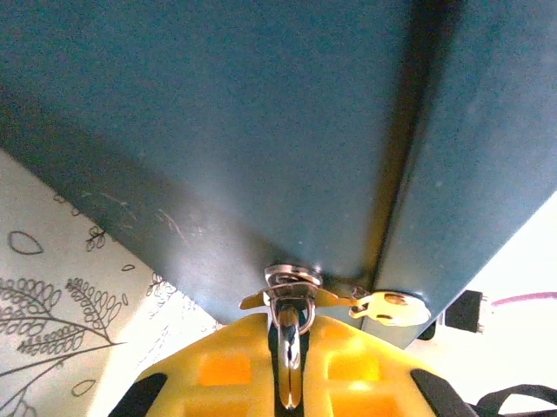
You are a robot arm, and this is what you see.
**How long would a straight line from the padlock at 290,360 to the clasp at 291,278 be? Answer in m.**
0.017m

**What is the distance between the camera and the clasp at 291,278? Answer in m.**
0.076m

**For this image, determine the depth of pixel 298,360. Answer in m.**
0.071m

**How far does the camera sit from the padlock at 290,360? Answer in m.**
0.071m

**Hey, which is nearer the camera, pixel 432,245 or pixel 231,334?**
Pixel 432,245

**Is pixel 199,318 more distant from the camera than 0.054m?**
Yep

